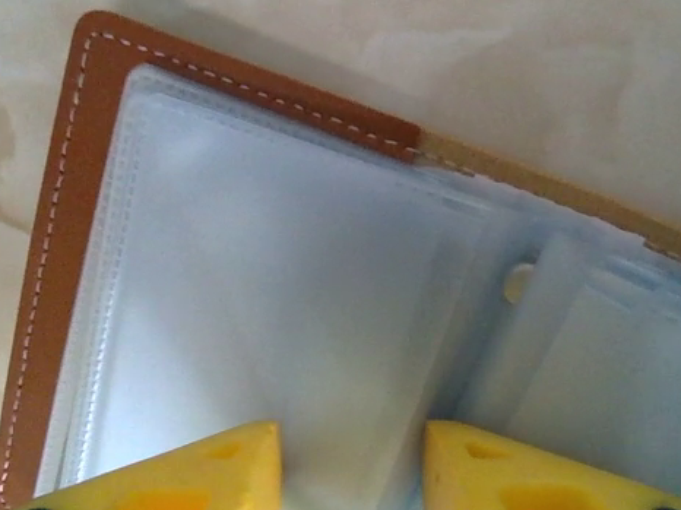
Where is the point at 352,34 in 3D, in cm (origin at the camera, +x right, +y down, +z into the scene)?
(0.2, -3.4, 8.7)

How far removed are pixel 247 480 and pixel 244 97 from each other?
55 mm

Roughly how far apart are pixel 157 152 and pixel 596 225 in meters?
0.066

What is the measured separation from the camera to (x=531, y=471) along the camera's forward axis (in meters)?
0.073

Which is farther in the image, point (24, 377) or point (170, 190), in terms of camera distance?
point (24, 377)

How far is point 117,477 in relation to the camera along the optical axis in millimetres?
73

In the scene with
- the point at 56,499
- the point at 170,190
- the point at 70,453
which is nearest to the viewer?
the point at 56,499

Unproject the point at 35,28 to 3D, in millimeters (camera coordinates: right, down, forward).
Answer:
(-55, -41, 103)

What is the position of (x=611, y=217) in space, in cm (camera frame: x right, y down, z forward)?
(3.9, -0.5, 8.1)

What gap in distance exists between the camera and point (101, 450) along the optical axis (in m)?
0.106

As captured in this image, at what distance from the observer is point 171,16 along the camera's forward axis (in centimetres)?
9.5

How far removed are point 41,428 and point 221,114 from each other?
0.252 feet

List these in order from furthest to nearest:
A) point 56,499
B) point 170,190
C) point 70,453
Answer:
1. point 70,453
2. point 170,190
3. point 56,499

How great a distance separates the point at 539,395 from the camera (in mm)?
80

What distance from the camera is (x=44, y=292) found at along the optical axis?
4.24 inches

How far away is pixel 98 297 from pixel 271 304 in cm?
3.3

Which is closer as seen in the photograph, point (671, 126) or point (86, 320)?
point (671, 126)

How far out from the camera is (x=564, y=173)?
0.082m

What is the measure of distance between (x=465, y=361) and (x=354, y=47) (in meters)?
0.050

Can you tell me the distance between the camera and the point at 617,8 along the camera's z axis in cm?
7.5

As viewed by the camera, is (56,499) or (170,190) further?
(170,190)

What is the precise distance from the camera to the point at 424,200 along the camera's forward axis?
81 millimetres
